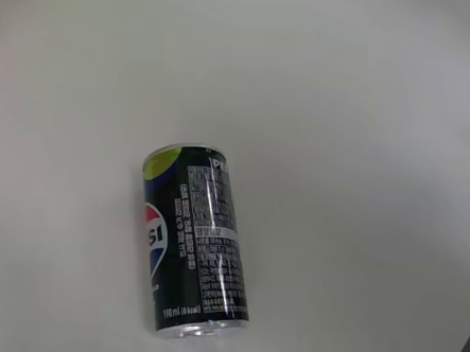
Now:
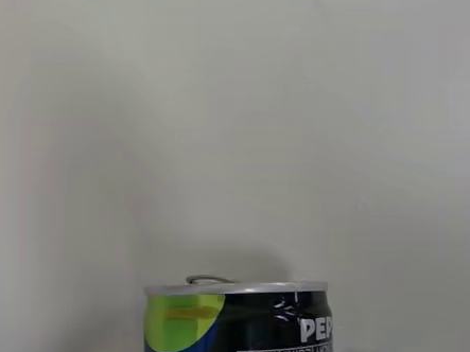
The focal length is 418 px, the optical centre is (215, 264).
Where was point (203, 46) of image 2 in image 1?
[158, 72]
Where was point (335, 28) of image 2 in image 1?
[223, 65]
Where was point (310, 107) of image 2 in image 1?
[214, 100]
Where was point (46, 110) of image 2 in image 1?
[78, 101]
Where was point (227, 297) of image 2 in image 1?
[182, 147]
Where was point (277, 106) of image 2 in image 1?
[197, 99]
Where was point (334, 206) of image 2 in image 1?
[230, 144]
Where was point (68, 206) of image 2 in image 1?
[92, 146]
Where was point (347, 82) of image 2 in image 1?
[231, 89]
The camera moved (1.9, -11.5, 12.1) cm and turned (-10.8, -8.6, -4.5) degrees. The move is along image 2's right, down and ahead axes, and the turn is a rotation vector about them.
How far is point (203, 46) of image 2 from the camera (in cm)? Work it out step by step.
In image 1: (158, 72)
Lens distortion: small
Without the rotation = (158, 72) rotated by (10.8, 8.6, 4.5) degrees = (238, -34)
Disparity in y = -34 - 46 = -80 px
Pixels from centre = -34 - 264 = -298 px
Depth = (focal length * move down - pixels from centre * move ahead) / disparity = (418 * (-11.5) - (-298) * 12.1) / (-80) = (-4807 - (-3605.8)) / (-80) = -1201.2 / (-80) = 15.0 cm
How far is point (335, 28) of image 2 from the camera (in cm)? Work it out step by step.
In image 1: (223, 65)
Lens distortion: small
Without the rotation = (223, 65) rotated by (10.8, 8.6, 4.5) degrees = (313, -44)
Disparity in y = -44 - 28 = -72 px
Pixels from centre = -44 - 264 = -308 px
Depth = (focal length * move down - pixels from centre * move ahead) / disparity = (418 * (-11.5) - (-308) * 12.1) / (-72) = (-4807 - (-3726.8)) / (-72) = -1080.2 / (-72) = 15.0 cm
